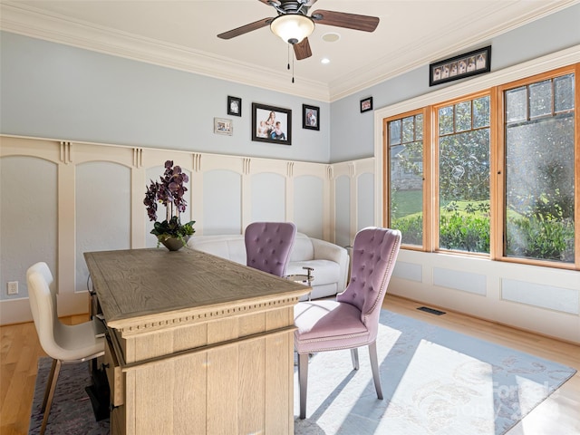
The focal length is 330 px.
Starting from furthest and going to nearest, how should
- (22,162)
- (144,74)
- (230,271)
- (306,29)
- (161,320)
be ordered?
(144,74), (22,162), (306,29), (230,271), (161,320)

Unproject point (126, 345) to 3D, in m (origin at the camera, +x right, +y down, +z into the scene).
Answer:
(-0.47, 0.37, 0.95)

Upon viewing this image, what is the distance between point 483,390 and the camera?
2.19 metres

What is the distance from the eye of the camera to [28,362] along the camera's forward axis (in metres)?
2.61

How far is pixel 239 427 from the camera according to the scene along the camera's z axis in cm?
114

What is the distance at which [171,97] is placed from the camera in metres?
4.27

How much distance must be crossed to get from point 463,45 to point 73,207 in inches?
184

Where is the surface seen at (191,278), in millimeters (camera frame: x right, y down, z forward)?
(-436, 271, 1478)

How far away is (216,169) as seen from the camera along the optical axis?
14.9 ft

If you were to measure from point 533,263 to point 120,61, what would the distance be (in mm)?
4959

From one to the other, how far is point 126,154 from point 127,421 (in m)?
3.58

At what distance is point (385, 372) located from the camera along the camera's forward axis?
7.91 feet

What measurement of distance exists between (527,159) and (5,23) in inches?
211

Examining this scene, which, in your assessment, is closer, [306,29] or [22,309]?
[306,29]

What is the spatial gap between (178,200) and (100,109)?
233 centimetres

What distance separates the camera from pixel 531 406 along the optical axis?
6.53 feet

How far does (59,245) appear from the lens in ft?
11.8

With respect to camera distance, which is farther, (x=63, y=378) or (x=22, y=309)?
(x=22, y=309)

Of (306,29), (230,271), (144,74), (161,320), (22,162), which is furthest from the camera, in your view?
(144,74)

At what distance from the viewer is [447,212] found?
13.3ft

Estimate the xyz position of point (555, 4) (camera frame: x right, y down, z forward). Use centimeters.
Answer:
(238, -190, 299)

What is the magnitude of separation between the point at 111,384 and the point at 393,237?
1.60 meters
